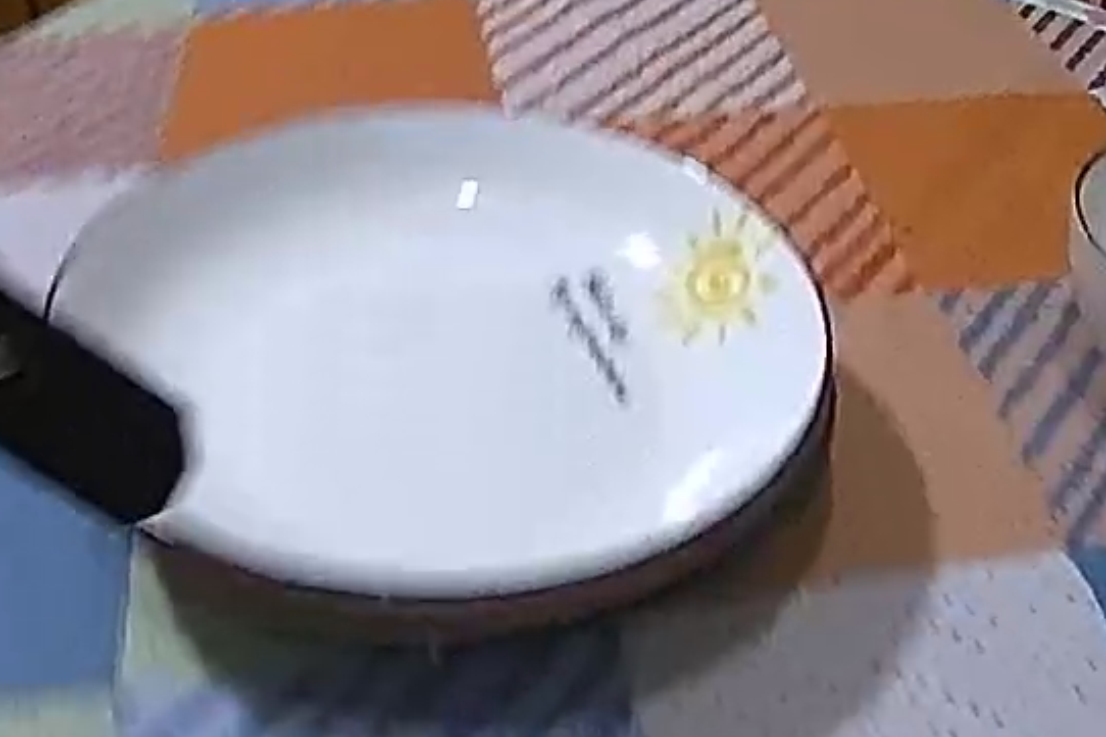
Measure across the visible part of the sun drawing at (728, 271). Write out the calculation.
Real size ≈ 3.7 cm
Edge pixels: (685, 342), (754, 231)
Size in the image = √((754 - 685)² + (342 - 231)²) = 131 px
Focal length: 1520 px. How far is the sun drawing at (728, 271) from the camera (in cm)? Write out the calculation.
Distance from the camera = focal length × real size / size in the image = 1520 × 3.7 / 131 = 42.9 cm
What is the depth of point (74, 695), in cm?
33.2
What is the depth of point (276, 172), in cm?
41.8
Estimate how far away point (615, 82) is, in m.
0.57
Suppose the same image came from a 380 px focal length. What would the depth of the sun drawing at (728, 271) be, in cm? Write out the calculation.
Distance from the camera = focal length × real size / size in the image = 380 × 3.7 / 131 = 10.7 cm
